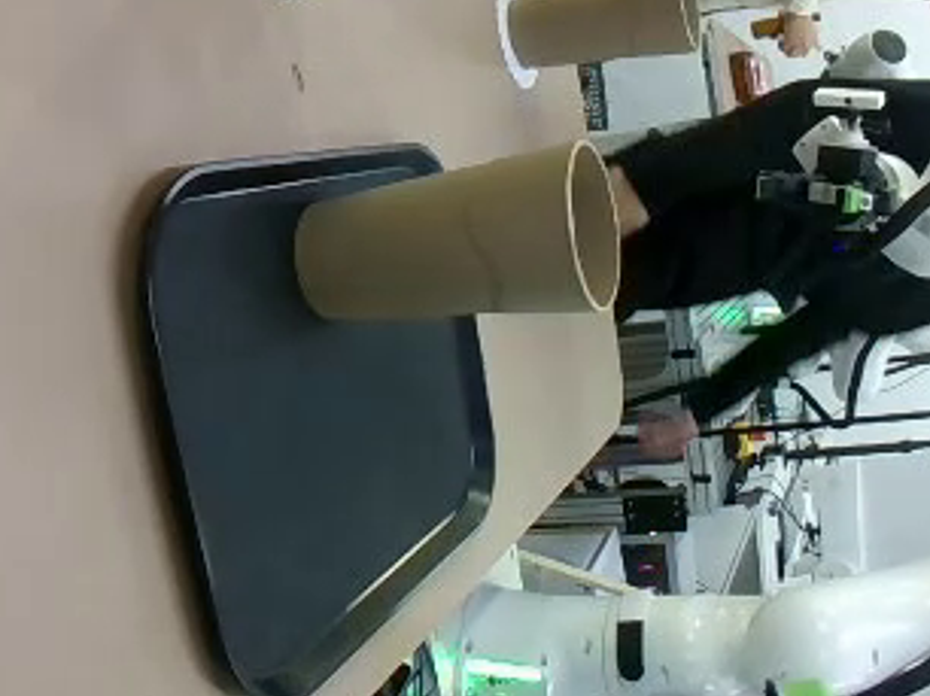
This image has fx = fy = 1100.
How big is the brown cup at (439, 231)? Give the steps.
Real size ≈ 16.9 cm
Opposite edges: (295, 237), (614, 225)
Size in pixels = √((614 − 295)² + (237 − 225)²) = 319 px
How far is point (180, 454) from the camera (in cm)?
45.6
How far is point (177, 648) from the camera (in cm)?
46.0
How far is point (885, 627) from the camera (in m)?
0.887
